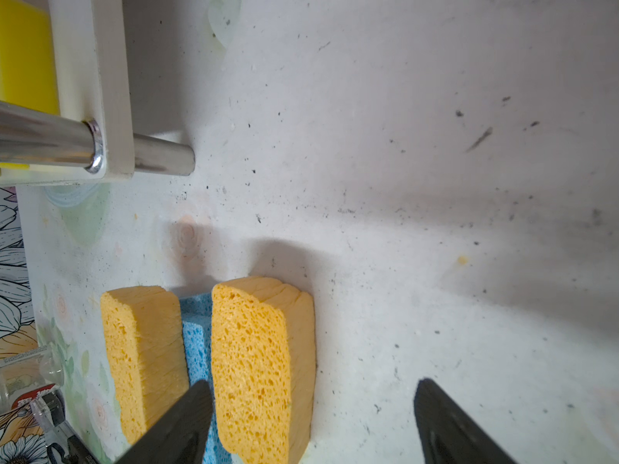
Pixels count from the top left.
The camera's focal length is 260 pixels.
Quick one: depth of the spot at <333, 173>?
Approx. 6.0in

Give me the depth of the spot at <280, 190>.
Approx. 6.8in

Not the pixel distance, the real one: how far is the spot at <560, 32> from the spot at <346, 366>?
Approx. 6.8in

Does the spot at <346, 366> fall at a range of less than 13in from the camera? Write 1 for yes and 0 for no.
1

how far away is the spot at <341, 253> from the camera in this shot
Approx. 6.0in

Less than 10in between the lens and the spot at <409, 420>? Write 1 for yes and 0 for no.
1

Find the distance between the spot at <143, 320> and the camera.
Approx. 6.8in

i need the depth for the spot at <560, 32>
Approx. 3.9in

